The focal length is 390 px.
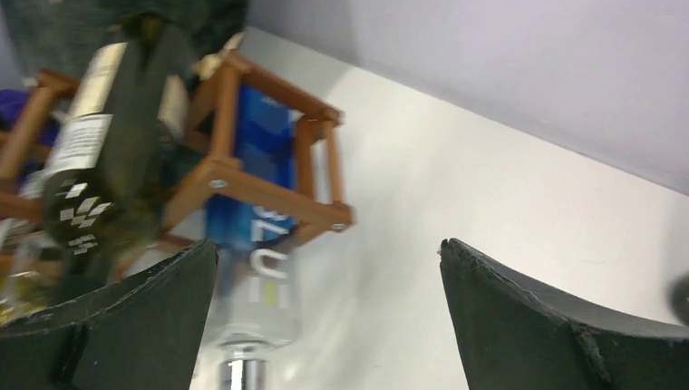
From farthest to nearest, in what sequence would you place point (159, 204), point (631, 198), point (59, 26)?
point (631, 198)
point (59, 26)
point (159, 204)

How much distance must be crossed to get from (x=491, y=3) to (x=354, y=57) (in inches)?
9.75

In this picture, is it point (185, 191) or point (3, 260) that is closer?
point (185, 191)

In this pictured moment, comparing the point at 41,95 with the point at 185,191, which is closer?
the point at 185,191

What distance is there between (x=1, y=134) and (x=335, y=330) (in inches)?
15.15

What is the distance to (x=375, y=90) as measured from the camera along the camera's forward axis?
25.03 inches

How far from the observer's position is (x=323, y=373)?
15.54 inches

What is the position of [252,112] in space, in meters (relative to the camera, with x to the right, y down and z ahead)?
(-0.087, -0.078, 0.369)

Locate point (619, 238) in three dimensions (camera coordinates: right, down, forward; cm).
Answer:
(32.8, 5.3, 47.4)

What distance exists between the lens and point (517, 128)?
1.922 ft

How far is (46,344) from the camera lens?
0.059m

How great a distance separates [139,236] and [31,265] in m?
0.102

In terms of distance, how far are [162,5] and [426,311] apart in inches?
17.00

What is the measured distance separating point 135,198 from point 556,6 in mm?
483

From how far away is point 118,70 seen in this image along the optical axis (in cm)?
27.8

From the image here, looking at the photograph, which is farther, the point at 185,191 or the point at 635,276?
the point at 635,276

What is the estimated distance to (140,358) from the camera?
0.087 meters

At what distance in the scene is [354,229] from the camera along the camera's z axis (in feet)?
1.604

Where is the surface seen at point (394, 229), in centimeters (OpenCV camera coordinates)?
(6.2, 4.2, 48.9)

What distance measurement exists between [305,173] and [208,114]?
0.107 meters

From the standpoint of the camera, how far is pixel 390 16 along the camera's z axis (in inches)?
23.07

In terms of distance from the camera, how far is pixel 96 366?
72mm

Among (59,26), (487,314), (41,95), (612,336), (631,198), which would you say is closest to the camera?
(612,336)
